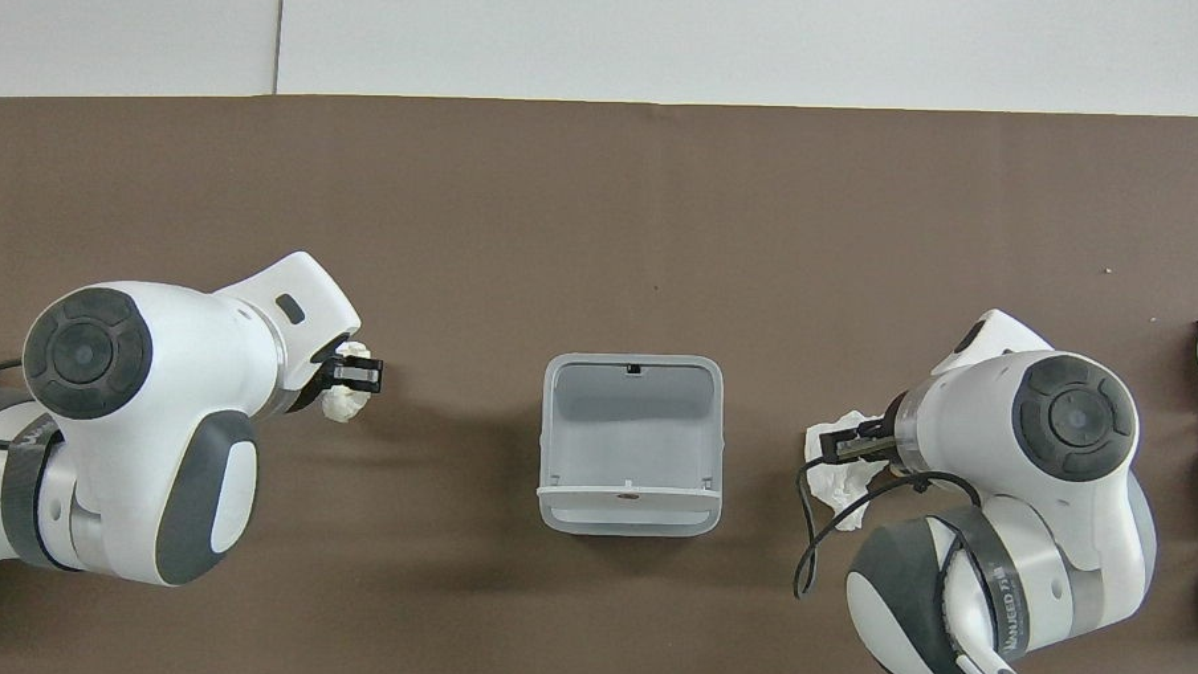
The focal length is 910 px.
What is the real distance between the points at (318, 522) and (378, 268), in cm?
25.6
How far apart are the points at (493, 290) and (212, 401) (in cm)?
40.1
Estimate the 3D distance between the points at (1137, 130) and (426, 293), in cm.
74.2
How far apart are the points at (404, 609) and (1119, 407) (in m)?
0.629
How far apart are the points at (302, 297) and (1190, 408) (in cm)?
81.5
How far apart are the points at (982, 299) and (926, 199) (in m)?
0.119
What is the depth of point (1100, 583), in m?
0.532
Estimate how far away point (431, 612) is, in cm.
85.7
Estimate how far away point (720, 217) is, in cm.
92.0
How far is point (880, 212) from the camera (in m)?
0.922
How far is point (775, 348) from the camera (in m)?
0.895
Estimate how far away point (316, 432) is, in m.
0.883
